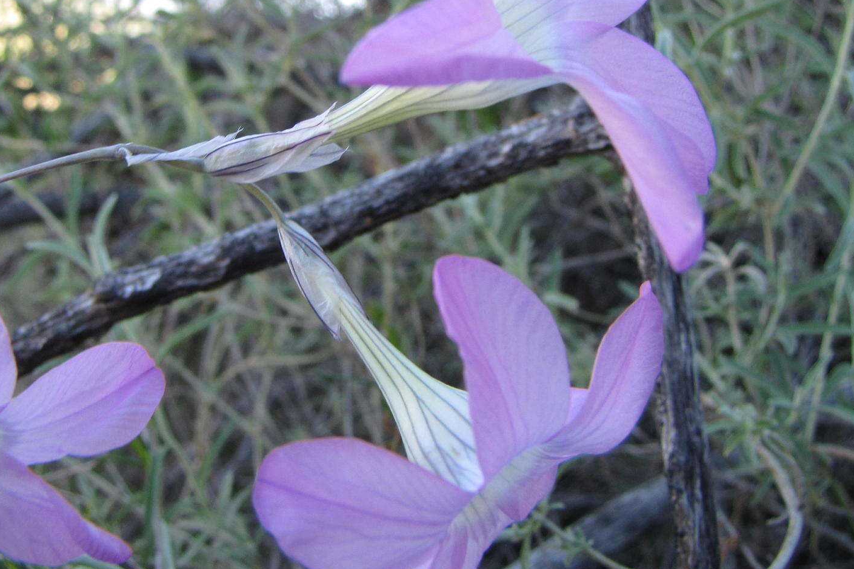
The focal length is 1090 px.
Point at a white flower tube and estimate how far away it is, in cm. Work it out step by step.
Location: (386, 365)
Edges: (251, 188), (477, 486)
Span in pixels = sqrt((477 - 251)**2 + (486 - 188)**2) = 374 px
Physical span ~ 3.6 cm
Distance = focal length * physical span / span in pixels = 1090 * 3.6 / 374 = 10.5 cm
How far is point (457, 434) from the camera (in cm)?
10.1
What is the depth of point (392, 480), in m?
0.08
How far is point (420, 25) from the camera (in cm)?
7.8
